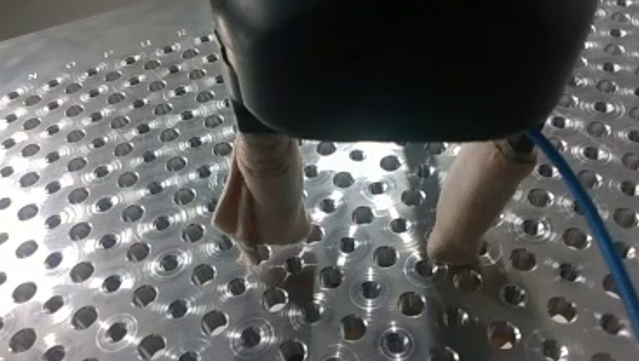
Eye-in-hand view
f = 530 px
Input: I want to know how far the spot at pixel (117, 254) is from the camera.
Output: 19.6 cm
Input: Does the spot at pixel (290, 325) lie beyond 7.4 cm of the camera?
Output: yep
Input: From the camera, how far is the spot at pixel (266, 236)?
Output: 15.8 cm
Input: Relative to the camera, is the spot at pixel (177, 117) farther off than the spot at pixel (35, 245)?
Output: yep
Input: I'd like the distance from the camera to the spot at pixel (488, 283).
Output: 16.5 cm
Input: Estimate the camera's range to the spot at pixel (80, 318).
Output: 17.9 cm
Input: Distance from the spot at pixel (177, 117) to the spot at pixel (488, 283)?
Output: 15.7 cm
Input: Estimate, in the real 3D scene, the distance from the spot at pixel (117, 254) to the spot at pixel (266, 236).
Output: 7.0 cm
